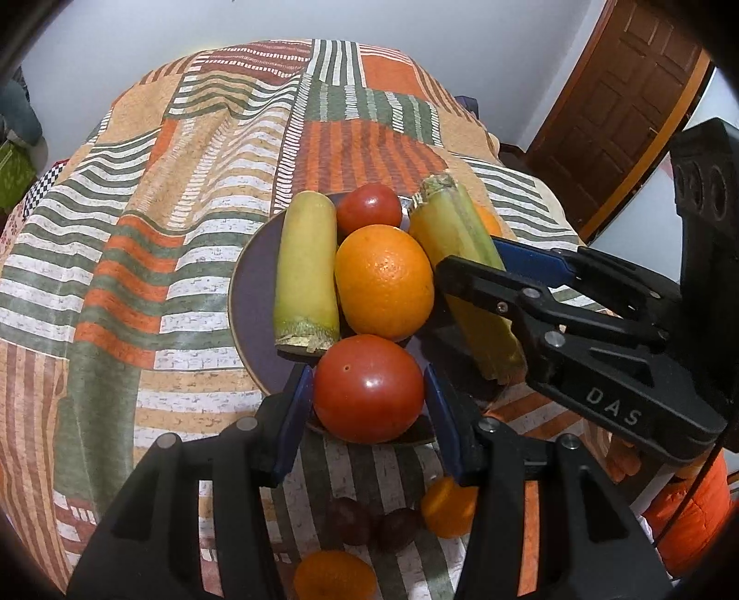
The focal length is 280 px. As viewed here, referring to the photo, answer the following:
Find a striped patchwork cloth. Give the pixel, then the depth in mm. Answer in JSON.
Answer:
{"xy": [161, 207], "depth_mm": 185}

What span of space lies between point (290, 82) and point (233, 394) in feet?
1.288

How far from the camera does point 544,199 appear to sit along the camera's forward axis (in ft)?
1.112

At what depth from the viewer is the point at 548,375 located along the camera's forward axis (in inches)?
2.63

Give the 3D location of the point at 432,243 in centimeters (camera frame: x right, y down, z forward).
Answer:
(3.0, -2.7, 13.5)

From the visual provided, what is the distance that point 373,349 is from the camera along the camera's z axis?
11.4 cm

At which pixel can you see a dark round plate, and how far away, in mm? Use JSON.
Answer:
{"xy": [251, 295], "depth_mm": 157}

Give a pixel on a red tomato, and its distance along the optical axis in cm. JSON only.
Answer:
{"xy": [368, 388], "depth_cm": 10.4}

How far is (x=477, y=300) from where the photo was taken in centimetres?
11.3

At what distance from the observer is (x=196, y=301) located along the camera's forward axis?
6.17 inches

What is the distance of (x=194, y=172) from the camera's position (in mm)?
222

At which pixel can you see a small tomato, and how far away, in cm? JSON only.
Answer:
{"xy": [368, 207], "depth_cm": 18.3}

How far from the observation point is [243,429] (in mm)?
70

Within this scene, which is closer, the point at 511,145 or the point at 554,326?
the point at 554,326

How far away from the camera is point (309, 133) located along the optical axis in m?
0.275

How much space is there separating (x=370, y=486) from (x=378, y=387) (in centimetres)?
6.3

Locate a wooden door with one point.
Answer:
[614,105]

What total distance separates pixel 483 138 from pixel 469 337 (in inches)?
17.50

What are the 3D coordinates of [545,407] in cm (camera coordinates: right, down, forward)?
(12.2, 7.7, 16.1)

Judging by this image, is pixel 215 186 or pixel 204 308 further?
pixel 215 186

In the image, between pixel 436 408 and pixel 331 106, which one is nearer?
pixel 436 408

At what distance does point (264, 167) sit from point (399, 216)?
0.133m
